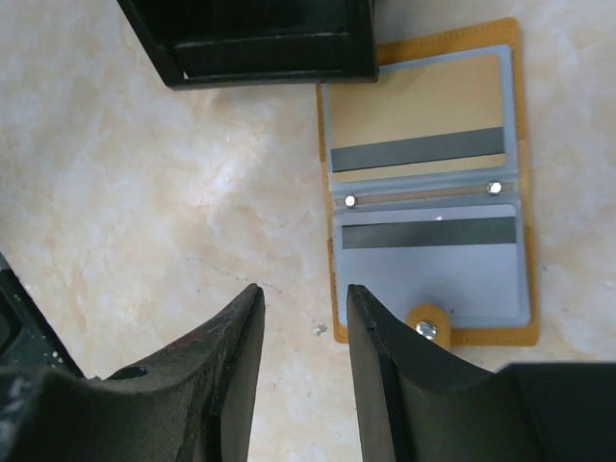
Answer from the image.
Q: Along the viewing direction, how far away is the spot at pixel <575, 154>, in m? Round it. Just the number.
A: 0.19
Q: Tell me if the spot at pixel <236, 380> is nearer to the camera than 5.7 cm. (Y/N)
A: N
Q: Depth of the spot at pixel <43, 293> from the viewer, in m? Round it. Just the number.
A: 0.31
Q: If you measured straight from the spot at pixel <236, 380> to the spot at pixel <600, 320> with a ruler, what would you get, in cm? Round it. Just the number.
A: 18
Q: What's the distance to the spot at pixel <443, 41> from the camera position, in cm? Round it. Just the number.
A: 21
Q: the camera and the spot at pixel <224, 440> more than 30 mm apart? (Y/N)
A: Y
